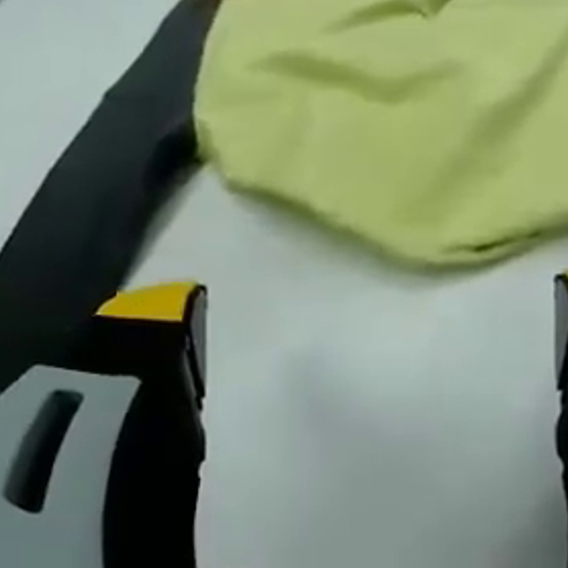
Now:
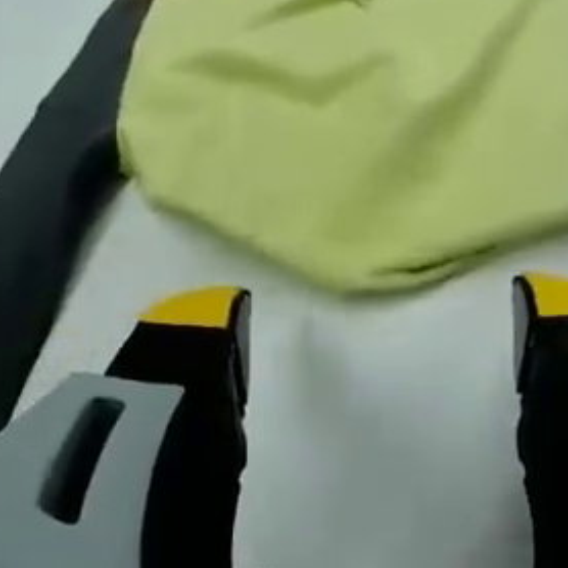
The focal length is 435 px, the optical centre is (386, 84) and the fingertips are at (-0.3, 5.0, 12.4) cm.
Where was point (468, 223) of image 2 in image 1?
[526, 210]
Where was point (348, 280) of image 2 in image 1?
[419, 257]
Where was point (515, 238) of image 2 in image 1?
[565, 224]
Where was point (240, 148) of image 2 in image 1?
[318, 139]
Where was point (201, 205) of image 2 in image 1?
[280, 188]
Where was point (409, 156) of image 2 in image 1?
[475, 151]
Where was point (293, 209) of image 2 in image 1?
[369, 195]
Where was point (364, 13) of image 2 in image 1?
[430, 24]
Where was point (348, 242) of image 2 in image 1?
[420, 224]
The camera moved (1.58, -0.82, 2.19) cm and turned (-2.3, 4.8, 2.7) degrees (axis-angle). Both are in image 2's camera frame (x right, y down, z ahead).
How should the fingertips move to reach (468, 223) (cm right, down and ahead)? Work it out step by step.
Same point in image 1: (526, 210)
Lens distortion: noticeable, but triangulation still works here
With the camera's turn undone = (526, 210) rotated by (2.3, -4.8, -2.7) degrees = (491, 183)
Parallax in y = 183 - 223 = -40 px
Pixels from centre = 183 - 84 = 99 px
Depth = (focal length * move down - pixels from centre * move ahead) / parallax = (435 * (-0.82) - 99 * 2.19) / (-40) = (-356.7 - 216.81) / (-40) = -573.51 / (-40) = 14.3 cm
Right of the camera ~ 2.8 cm
Down from the camera ~ 4.8 cm
Offset = (right, down, depth) - fingertips = (2.8, 4.8, 14.3) - (-0.3, 5.0, 12.4) = (3.1, -0.2, 1.9) cm
Would the fingertips close on that exact spot? no
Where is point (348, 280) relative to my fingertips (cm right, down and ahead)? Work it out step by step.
Same point in image 1: (419, 257)
Lens distortion: too large to triangulate
Depth by eye ~ 14.0 cm
Right of the camera ~ -1.3 cm
Down from the camera ~ 6.8 cm
Offset = (right, down, depth) - fingertips = (-1.3, 6.8, 14.0) - (-0.3, 5.0, 12.4) = (-1.0, 1.8, 1.6) cm
Would the fingertips close on that exact spot? no
